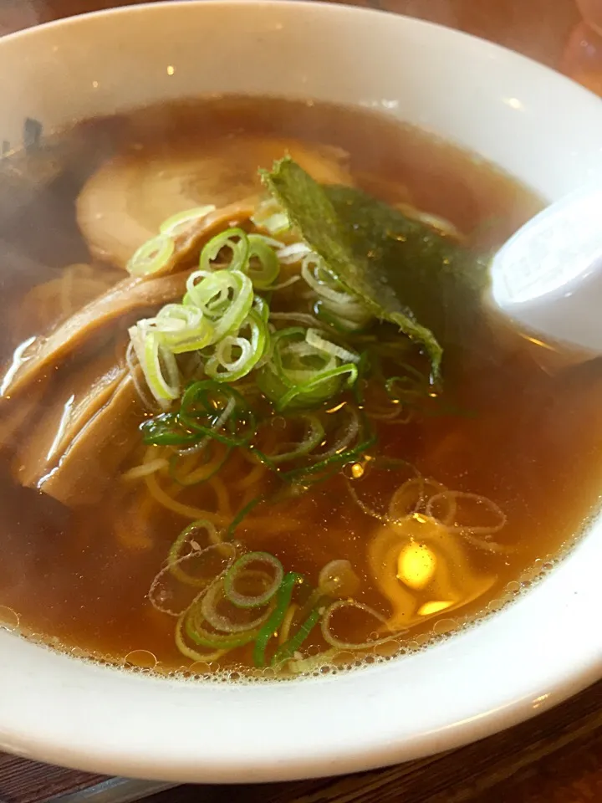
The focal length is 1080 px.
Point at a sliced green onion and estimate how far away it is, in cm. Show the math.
Position in the image: (275, 616)
Edge pixels: (255, 665), (294, 572)
Size in the image = sqrt((294 - 255)^2 + (665 - 572)^2) = 101 px
Actual size: about 2.4 cm
Depth = focal length * actual size / size in the image = 1080 * 2.4 / 101 = 25.7 cm
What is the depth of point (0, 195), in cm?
33.1
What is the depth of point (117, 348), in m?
0.288
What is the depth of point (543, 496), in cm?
28.4
